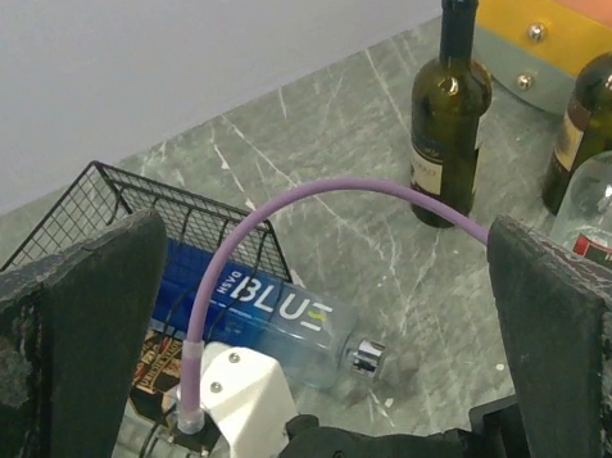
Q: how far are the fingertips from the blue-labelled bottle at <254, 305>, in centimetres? 38.5 centimetres
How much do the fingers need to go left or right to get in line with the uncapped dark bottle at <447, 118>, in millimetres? right: 95 millimetres
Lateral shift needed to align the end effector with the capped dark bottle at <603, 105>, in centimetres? right: 23.7 centimetres
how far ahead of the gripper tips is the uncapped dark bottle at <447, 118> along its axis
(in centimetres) 26.7 centimetres
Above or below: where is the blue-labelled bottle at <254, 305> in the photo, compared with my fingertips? below
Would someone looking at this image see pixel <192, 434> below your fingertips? yes
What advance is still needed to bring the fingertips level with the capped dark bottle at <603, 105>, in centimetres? 27.3 centimetres
